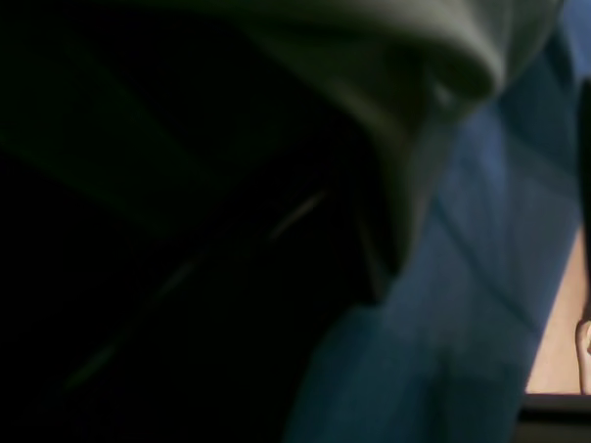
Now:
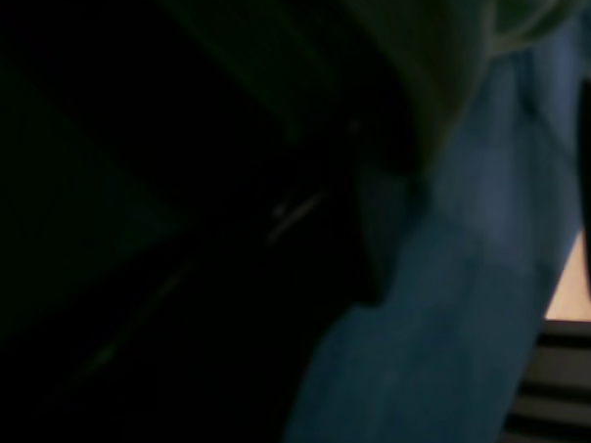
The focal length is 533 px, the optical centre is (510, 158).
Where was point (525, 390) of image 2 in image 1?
out of view
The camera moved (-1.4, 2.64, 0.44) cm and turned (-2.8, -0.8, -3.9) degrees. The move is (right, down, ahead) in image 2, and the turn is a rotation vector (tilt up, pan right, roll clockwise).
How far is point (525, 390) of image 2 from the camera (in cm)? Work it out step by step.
In image 1: out of view, so can't triangulate
Depth by eye: about 27.6 cm
